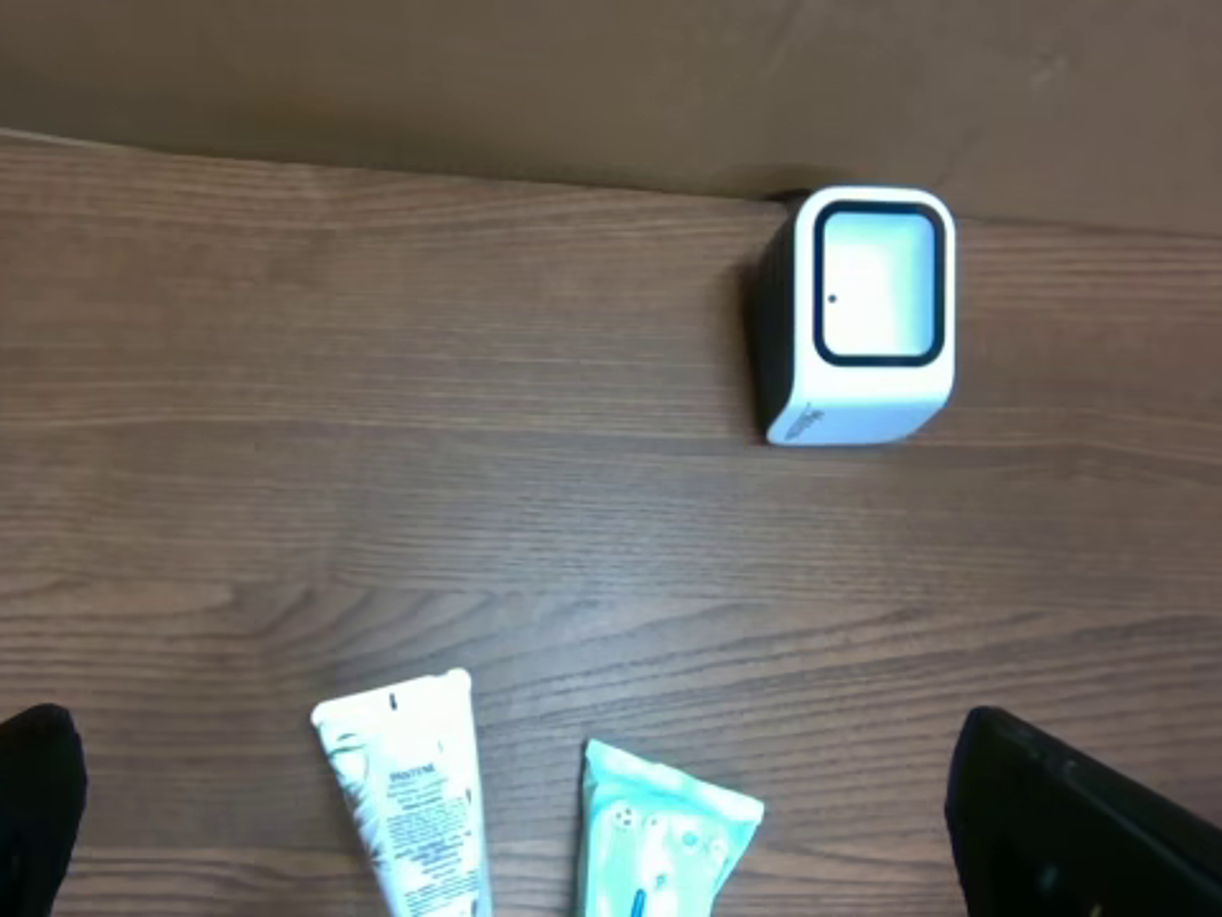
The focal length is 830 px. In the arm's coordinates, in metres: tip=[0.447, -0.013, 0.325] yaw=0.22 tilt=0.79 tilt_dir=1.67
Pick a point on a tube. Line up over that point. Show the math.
Tube: pixel (393, 729)
Going straight down, the gripper lands at: (413, 743)
Gap right in the picture ≈ -0.010 m
Gap up in the picture ≈ 0.006 m
Picture right, in the arm's axes = (cos(yaw), sin(yaw)) = (cos(0.22), sin(0.22)) = (0.976, 0.218)
Picture up, in the arm's axes = (-sin(yaw), cos(yaw)) = (-0.218, 0.976)
Move = gap right × picture right + gap up × picture up = -0.010 × (0.976, 0.218) + 0.006 × (-0.218, 0.976) = (-0.011, 0.004) m
New position = tip + move = (0.447, -0.013) + (-0.011, 0.004) = (0.436, -0.009) m
Distance to move = √((-0.011)² + 0.004²) = 0.012 m
Lined up before moving (within 0.02 m)? 0.012 < 0.02, so yes
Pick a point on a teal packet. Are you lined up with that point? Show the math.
Teal packet: pixel (670, 826)
Going straight down, the gripper lands at: (413, 743)
Gap right in the picture ≈ 0.122 m
Gap up in the picture ≈ -0.036 m
Picture right, in the arm's axes = (cos(yaw), sin(yaw)) = (cos(0.22), sin(0.22)) = (0.976, 0.218)
Picture up, in the arm's axes = (-sin(yaw), cos(yaw)) = (-0.218, 0.976)
Move = gap right × picture right + gap up × picture up = 0.122 × (0.976, 0.218) + (-0.036) × (-0.218, 0.976) = (0.127, -0.009) m
New position = tip + move = (0.447, -0.013) + (0.127, -0.009) = (0.574, -0.022) m
Distance to move = √(0.127² + (-0.009)²) = 0.127 m
Lined up (within 0.02 m)? 0.127 ≥ 0.02, so no
